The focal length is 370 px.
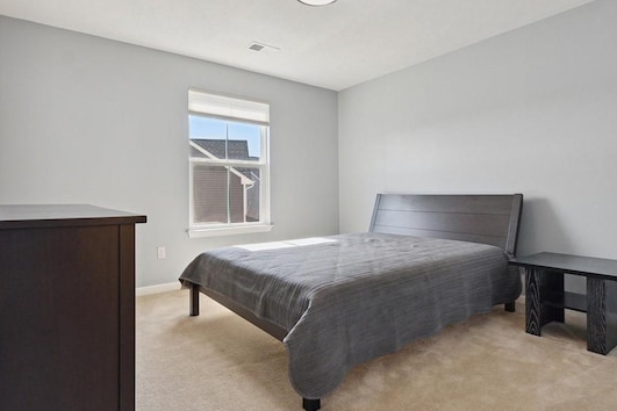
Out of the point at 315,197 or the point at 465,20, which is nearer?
the point at 465,20

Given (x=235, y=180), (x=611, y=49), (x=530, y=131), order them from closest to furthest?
(x=611, y=49) → (x=530, y=131) → (x=235, y=180)

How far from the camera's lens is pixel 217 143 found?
4.11 metres

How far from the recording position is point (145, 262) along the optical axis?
3.60 metres

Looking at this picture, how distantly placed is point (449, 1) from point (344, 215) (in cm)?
299

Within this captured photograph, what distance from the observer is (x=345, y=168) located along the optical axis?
5.06m

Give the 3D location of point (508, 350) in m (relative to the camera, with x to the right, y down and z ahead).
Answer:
(1.25, 0.90, 2.31)

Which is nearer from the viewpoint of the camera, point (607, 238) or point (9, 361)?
point (9, 361)

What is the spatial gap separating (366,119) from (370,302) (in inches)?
126

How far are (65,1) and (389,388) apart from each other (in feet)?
11.1

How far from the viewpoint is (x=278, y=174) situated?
4517mm

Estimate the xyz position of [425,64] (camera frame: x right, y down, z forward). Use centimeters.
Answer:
(129, -155, 396)

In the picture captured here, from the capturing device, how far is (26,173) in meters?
3.04

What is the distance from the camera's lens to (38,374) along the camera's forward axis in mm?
857

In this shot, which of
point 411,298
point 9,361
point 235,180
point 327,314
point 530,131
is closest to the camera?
point 9,361

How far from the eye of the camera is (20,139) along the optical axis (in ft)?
9.88

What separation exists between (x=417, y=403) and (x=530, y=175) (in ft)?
7.71

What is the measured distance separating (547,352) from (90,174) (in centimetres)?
378

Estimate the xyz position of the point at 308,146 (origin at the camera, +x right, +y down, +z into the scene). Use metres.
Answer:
(0.00, -0.78, 4.81)

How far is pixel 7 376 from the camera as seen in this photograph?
83cm

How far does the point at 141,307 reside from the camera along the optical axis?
3210 millimetres

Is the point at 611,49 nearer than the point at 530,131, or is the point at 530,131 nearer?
the point at 611,49

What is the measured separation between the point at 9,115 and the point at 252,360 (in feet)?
9.02
